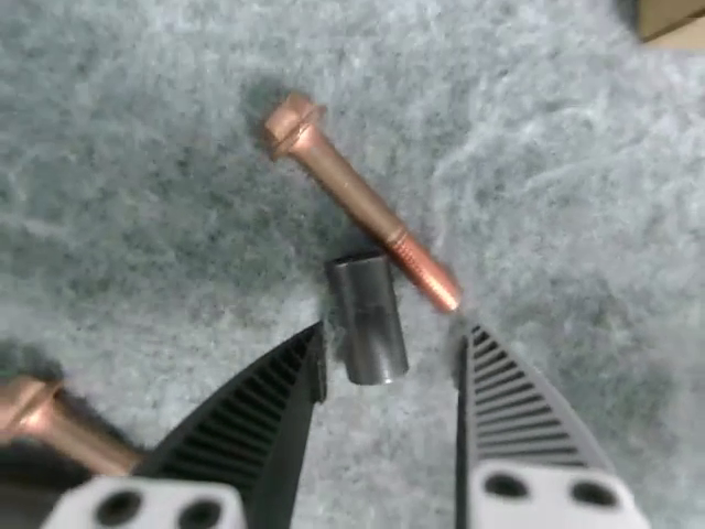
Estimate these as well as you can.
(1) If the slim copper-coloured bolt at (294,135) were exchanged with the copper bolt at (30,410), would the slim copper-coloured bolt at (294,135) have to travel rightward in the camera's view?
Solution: No.
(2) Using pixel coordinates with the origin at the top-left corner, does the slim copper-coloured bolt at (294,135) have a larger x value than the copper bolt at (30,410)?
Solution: Yes.
